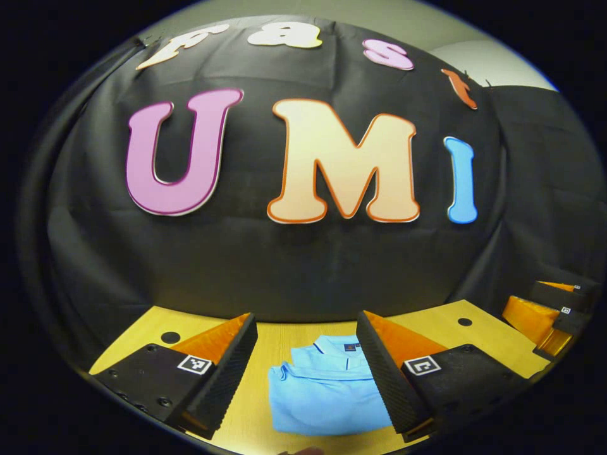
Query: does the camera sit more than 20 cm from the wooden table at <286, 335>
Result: yes
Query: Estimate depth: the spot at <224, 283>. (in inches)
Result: 16.9 in or so.
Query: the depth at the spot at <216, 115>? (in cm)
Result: The depth is 33.6 cm.
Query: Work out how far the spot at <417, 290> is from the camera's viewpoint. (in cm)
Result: 49.6 cm, roughly.
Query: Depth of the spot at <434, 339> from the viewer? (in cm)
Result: That's 36.4 cm.
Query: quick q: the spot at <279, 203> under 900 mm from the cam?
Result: yes
